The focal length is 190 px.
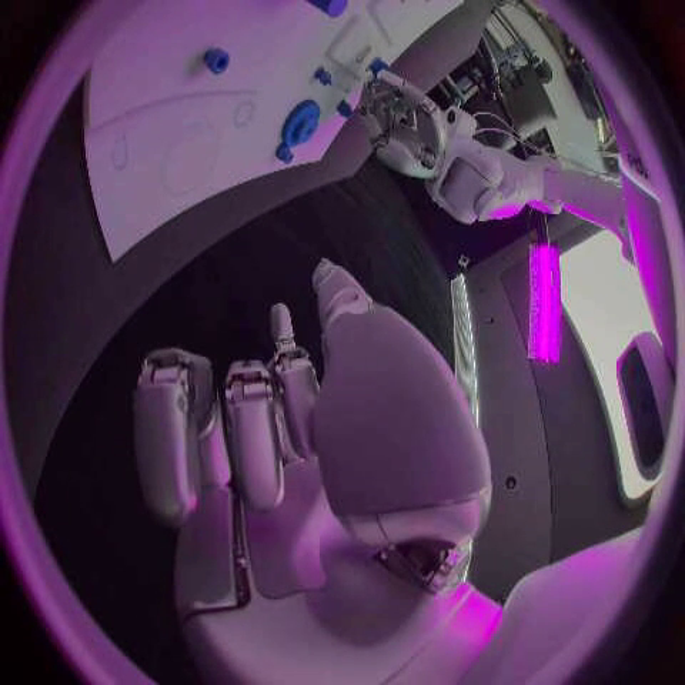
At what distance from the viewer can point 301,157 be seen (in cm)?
28.2

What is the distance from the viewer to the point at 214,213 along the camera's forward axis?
220 mm

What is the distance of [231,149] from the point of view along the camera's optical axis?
14.7cm

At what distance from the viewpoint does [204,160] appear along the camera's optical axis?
12.9cm

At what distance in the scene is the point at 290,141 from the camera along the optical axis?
0.202m

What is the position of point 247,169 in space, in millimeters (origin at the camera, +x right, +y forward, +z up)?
(-117, 195, 182)

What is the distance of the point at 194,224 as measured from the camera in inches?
7.77

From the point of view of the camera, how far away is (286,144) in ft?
0.667

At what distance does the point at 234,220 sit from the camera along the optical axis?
0.280 metres

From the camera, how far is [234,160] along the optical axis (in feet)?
0.540

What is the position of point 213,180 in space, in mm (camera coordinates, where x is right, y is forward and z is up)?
(-139, 160, 147)
